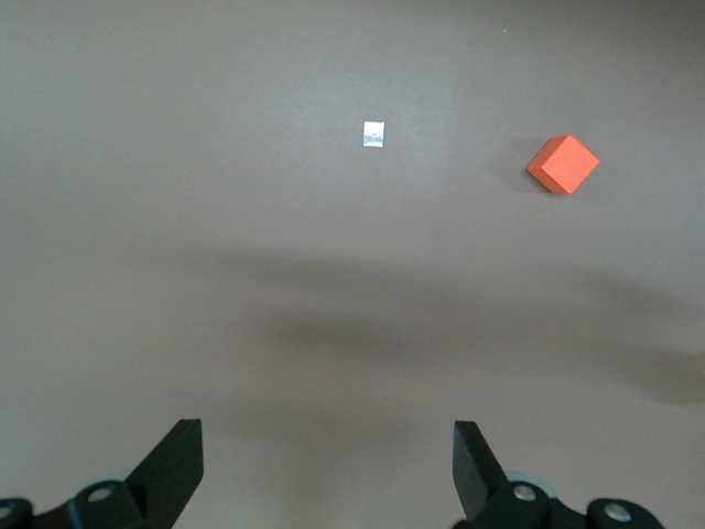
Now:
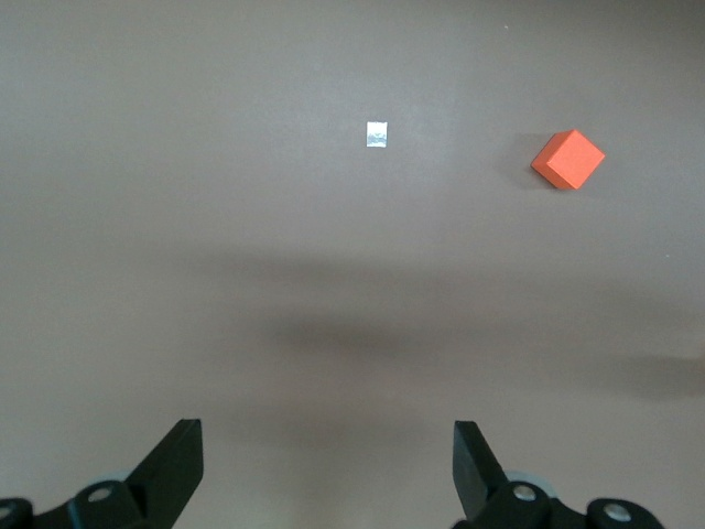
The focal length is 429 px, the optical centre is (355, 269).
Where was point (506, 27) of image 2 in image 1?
[504, 30]
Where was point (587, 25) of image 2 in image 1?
[585, 32]
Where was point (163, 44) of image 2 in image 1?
[163, 39]
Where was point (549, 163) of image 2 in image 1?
[543, 167]
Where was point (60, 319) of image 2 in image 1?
[53, 310]
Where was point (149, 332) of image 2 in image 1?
[142, 325]
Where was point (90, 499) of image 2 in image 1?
on the gripper
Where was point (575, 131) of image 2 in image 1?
[570, 136]
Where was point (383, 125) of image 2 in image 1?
[380, 125]
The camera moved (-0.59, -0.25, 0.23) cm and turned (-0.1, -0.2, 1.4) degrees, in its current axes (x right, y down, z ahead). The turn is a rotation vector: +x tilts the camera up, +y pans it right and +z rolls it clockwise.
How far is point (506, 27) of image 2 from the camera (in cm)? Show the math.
In image 1: (504, 30)
Lens distortion: small
Corrected for the turn = (504, 30) rotated by (0.1, 0.2, -1.4) degrees = (500, 25)
Parallax in x = 500 - 506 = -6 px, too small to triangulate
Depth by eye ≈ 49.8 cm
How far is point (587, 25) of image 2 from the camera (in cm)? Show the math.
In image 1: (585, 32)
Lens distortion: small
Corrected for the turn = (585, 32) rotated by (0.1, 0.2, -1.4) degrees = (581, 25)
Parallax in x = 581 - 587 = -6 px, too small to triangulate
Depth by eye ≈ 49.7 cm
